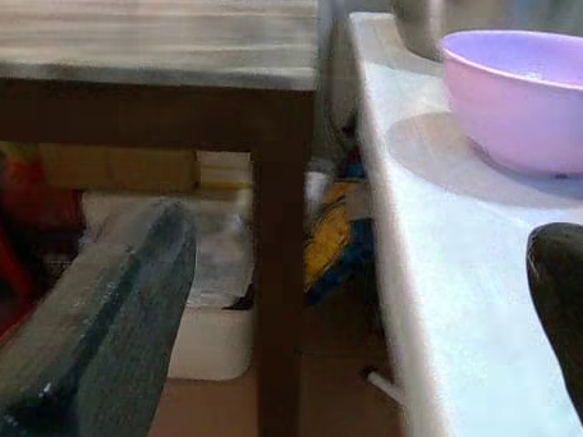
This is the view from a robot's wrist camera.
### Please identify which of the spot at (147, 360) and the spot at (237, 293) is nearest the camera.
the spot at (147, 360)

### Now find how far the spot at (124, 381) is from the spot at (237, 293).
roughly 815 mm

### what is distance of the spot at (124, 381) to the camera
roughly 70 mm

### Depth of the spot at (505, 216) from the viewer?
roughly 261 mm

### From the camera, how far is the spot at (381, 59)?
roughly 507 mm

### Which lies at the greater depth: the spot at (430, 107) or the spot at (555, 141)?
the spot at (430, 107)

